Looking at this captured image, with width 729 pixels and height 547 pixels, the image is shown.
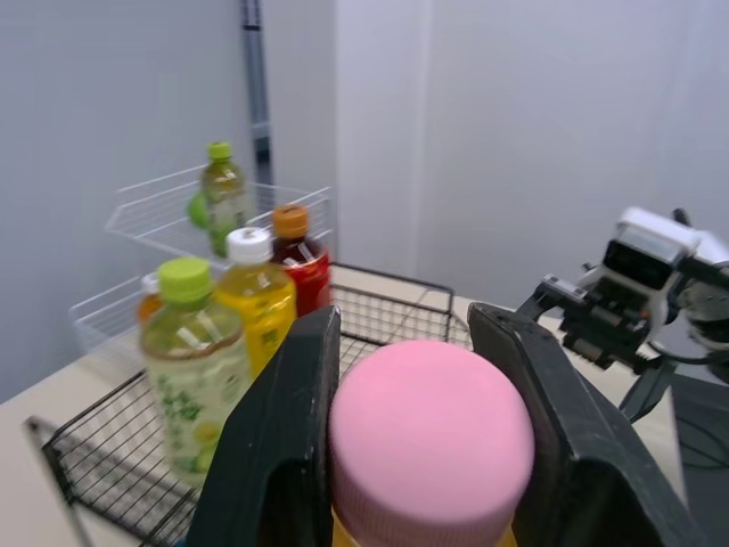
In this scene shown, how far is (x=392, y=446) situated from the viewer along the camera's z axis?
6.4cm

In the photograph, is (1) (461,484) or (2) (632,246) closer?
(1) (461,484)

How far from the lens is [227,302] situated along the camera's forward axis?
30.2 cm

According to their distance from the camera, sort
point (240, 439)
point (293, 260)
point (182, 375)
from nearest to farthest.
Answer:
point (240, 439), point (182, 375), point (293, 260)

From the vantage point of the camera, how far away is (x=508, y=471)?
6.2 cm

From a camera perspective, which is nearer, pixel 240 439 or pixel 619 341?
pixel 240 439

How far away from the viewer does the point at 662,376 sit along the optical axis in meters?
0.26

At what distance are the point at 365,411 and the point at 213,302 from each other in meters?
0.23

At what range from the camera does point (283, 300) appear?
1.054ft

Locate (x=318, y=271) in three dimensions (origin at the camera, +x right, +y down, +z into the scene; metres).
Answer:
(-0.038, -0.002, 0.363)

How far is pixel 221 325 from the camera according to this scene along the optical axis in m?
0.27

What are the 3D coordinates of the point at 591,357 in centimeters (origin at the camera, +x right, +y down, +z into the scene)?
(15.3, 5.6, 30.0)

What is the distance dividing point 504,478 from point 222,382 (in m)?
0.24

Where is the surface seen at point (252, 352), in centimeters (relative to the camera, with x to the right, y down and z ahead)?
(-8.0, 5.6, 31.5)

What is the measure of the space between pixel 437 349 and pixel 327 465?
0.03 m

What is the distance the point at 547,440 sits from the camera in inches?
2.42

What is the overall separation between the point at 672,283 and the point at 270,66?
0.96 meters

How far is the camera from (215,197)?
580 millimetres

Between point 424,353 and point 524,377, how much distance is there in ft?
0.05

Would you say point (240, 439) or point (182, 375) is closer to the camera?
point (240, 439)

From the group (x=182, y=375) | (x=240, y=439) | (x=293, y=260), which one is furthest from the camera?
(x=293, y=260)

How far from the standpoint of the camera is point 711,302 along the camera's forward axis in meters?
0.32
